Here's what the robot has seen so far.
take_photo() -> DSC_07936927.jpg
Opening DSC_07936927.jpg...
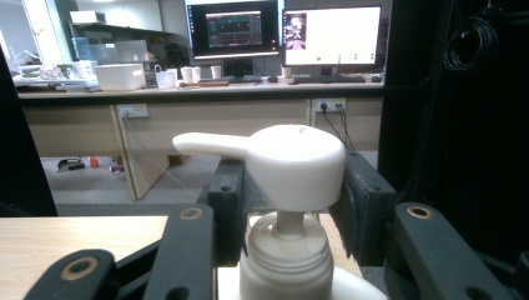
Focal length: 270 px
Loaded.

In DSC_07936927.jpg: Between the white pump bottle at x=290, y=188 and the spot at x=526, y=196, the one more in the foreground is the white pump bottle at x=290, y=188.
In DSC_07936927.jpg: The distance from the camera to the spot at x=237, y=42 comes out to 1898 mm.
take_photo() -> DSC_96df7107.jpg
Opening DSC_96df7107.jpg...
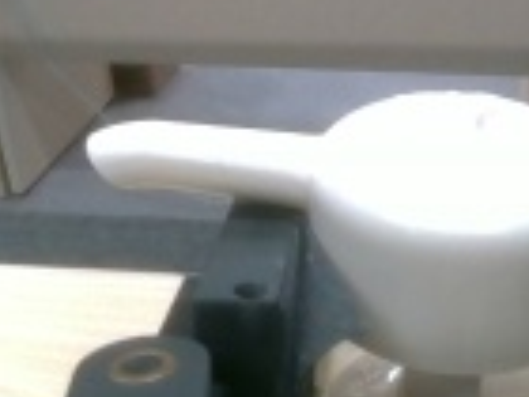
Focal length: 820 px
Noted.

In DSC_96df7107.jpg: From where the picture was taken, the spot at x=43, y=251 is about 1721 mm away.
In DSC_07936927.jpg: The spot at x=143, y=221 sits 559 mm from the camera.
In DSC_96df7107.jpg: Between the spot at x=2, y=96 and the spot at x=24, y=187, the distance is 226 mm.
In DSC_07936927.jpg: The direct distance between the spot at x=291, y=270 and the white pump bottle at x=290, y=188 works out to 28 mm.
